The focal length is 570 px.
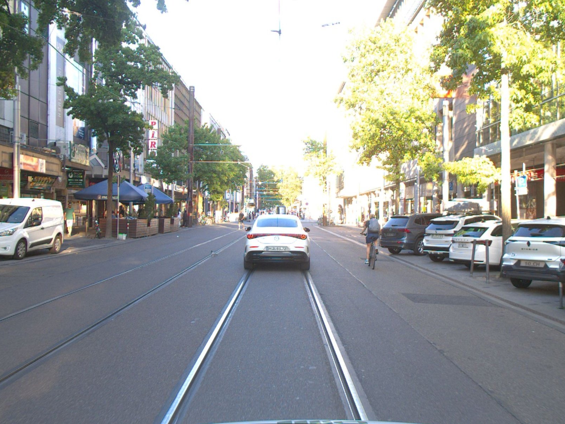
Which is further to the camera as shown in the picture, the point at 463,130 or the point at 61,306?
the point at 463,130

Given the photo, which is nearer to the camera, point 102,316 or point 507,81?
point 102,316

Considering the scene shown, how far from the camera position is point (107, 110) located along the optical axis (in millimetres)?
28581

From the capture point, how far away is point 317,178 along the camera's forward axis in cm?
7279

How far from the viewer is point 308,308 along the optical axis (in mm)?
9255

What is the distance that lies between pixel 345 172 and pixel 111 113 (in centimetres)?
5182

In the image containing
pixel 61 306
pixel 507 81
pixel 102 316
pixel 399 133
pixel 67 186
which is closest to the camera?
pixel 102 316

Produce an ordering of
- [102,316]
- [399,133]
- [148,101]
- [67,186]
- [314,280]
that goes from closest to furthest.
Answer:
1. [102,316]
2. [314,280]
3. [399,133]
4. [67,186]
5. [148,101]

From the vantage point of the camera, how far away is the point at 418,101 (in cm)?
3021

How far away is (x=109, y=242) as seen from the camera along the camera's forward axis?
27.8 meters

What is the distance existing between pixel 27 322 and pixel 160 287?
408 centimetres

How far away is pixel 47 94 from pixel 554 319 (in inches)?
1190

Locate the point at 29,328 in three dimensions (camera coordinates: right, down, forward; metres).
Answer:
(-3.37, 1.48, 7.65)

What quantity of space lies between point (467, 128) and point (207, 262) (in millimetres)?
17335

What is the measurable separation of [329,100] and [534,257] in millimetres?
20887

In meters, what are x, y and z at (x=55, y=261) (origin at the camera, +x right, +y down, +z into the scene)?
(-7.06, 1.46, 17.93)

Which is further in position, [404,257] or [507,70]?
[404,257]

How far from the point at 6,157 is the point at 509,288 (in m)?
19.1

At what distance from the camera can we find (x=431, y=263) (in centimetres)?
1943

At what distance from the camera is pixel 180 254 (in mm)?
21187

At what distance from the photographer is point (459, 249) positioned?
17249 millimetres

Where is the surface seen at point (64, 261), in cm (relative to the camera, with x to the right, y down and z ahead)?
(-682, 147, 1798)

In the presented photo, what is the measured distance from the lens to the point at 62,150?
1253 inches
